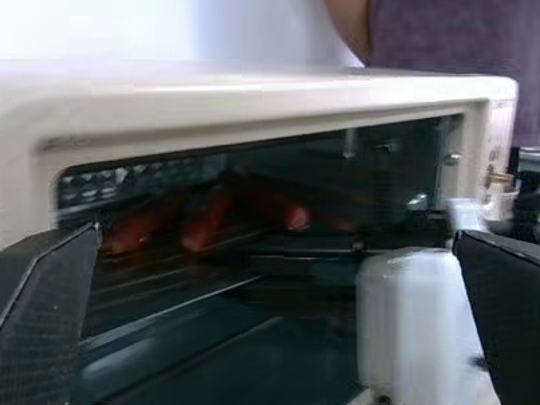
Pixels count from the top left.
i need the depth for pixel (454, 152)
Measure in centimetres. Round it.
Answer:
32
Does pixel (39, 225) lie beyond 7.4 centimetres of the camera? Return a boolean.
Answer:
true
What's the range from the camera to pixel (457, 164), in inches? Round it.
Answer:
13
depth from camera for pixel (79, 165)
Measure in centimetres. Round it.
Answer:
12
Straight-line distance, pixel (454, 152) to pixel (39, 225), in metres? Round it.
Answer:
0.27
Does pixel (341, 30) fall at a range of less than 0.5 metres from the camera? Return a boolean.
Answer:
false
